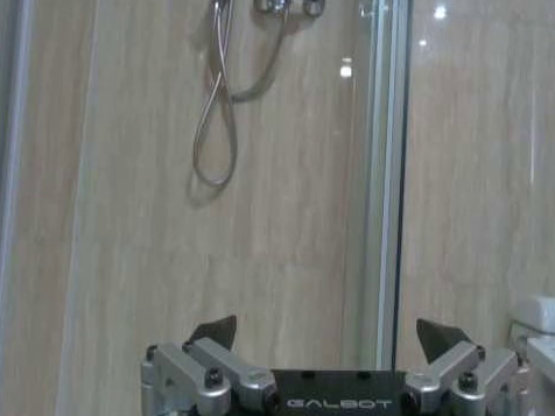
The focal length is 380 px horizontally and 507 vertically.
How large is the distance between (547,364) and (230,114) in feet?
2.891

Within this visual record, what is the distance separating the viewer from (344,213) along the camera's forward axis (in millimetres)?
1043

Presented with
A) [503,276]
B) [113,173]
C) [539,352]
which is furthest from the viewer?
[113,173]

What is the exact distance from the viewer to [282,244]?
1.045m

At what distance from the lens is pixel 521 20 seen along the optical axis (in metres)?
1.050

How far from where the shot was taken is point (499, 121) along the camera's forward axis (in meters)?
1.035

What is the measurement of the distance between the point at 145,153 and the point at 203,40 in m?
0.296

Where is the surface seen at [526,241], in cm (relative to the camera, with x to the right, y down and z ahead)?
(69.6, 7.0, 100.2)

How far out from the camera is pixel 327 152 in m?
1.062

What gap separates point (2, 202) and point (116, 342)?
0.371 meters

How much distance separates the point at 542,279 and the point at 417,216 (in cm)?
36.8

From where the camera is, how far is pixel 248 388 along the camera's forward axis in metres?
0.132

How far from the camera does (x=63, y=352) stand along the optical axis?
1058 millimetres

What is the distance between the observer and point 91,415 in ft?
3.403

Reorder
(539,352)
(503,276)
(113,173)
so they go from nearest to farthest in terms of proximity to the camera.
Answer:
1. (539,352)
2. (503,276)
3. (113,173)

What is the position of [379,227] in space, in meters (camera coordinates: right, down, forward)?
(0.178, 0.024, 0.643)

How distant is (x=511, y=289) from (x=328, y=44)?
0.729m

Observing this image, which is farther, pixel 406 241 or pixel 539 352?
pixel 406 241

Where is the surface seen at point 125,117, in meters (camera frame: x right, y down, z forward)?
(-0.429, -0.196, 1.113)

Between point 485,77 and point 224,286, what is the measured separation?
0.867 m

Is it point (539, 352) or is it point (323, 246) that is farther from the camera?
point (323, 246)

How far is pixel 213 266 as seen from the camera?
1052 mm

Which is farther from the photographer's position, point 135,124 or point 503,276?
point 135,124
